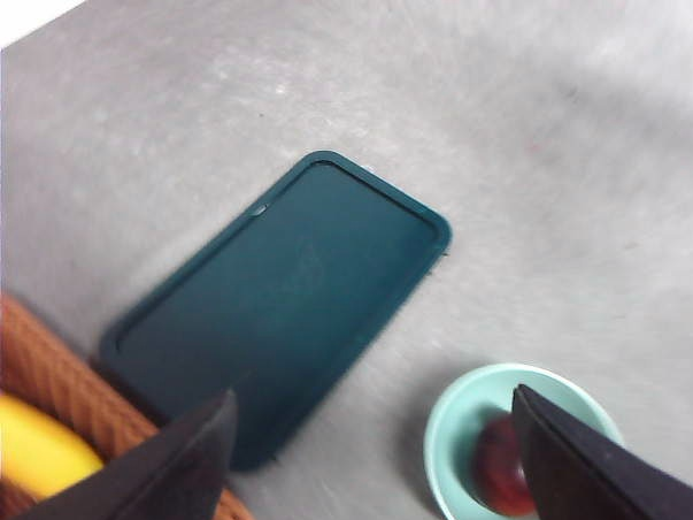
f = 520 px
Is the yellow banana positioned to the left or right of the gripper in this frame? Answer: left
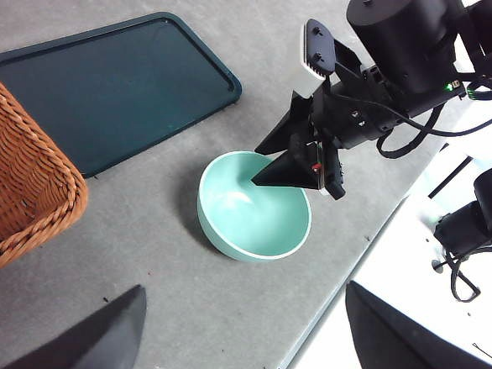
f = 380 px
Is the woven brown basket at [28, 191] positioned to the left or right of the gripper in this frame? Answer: left
